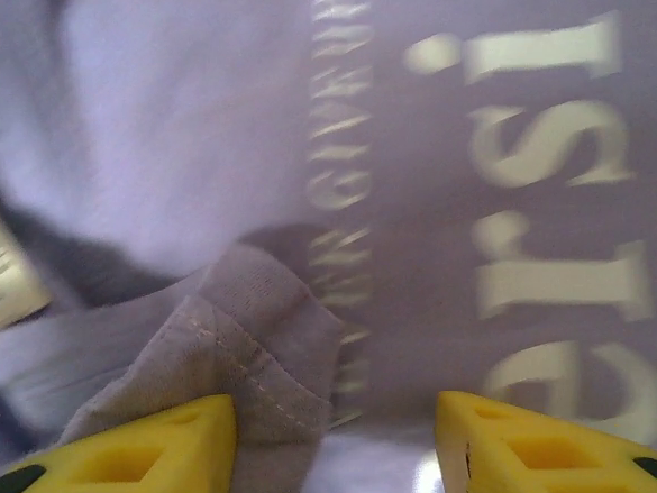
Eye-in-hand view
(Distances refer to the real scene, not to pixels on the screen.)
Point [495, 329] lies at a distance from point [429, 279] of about 0.7 inches.
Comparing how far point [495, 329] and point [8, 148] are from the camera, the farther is point [8, 148].
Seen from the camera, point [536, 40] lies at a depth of 4.2 inches.
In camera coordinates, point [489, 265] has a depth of 3.9 inches.
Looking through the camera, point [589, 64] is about 4.2 inches away.
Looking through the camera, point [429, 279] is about 4.0 inches away.
